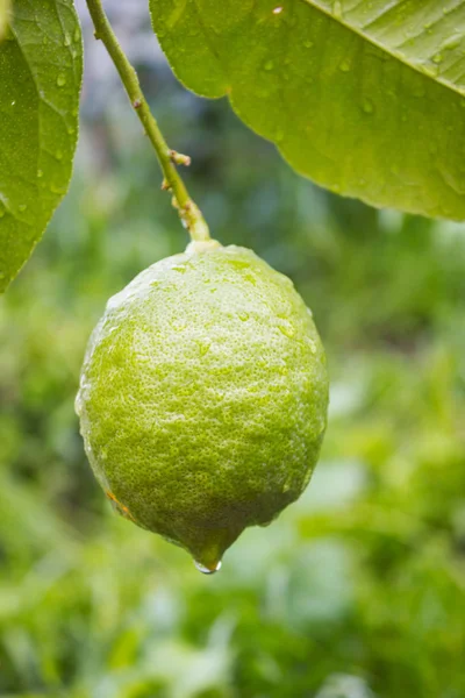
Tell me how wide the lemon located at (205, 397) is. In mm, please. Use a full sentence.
The lemon located at (205, 397) measures 63 millimeters across.

